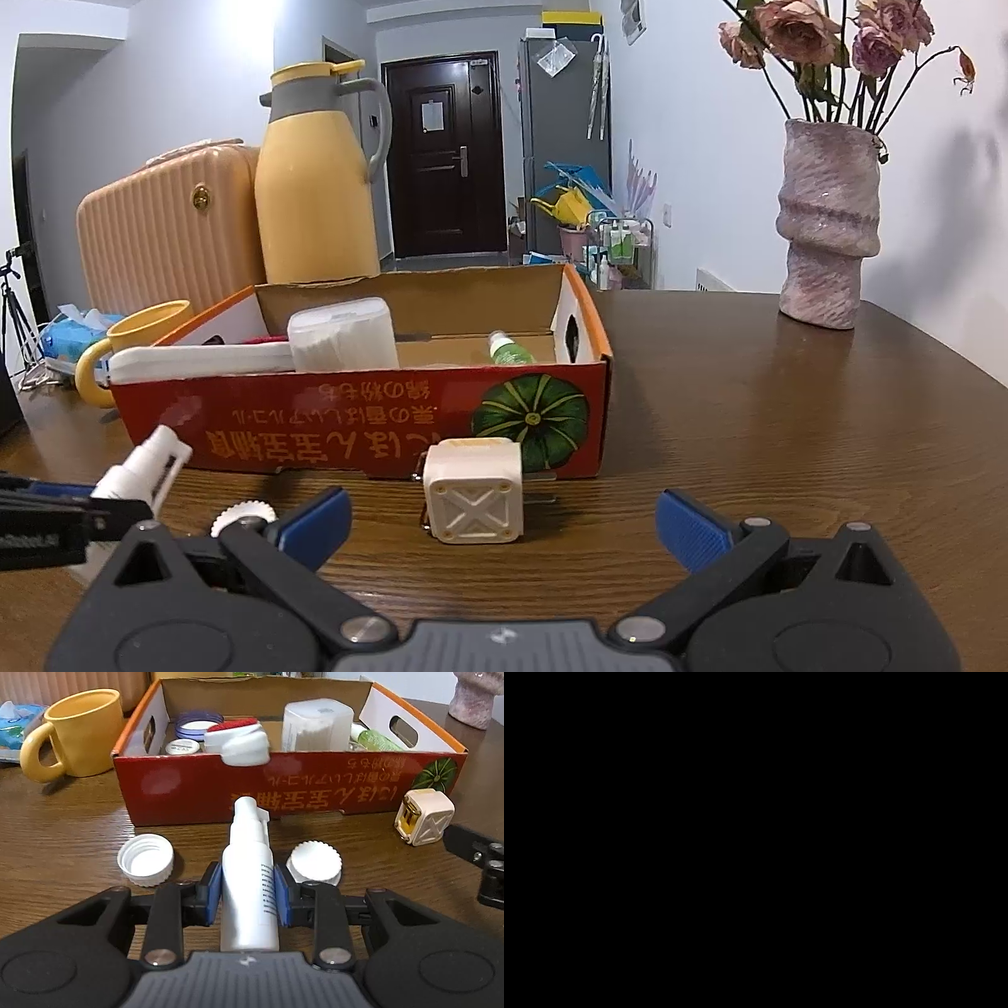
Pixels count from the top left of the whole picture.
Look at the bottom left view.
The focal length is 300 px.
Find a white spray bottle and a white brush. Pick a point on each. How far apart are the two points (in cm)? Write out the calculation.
White spray bottle: at (247, 882), depth ~ 13.1 cm
White brush: at (238, 743), depth ~ 14.9 cm
Difference across the image ~ 6.6 cm
Depth difference = 14.9 - 13.1 = 1.8 cm
Straight-line distance = sqrt(difference across the image**2 + depth difference**2) = sqrt(6.6**2 + 1.8**2) = 6.8 cm
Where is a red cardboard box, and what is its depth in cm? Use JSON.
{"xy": [209, 785], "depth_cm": 22.7}
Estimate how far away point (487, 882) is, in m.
0.11
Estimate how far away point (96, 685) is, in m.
0.40
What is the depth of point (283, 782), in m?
0.23
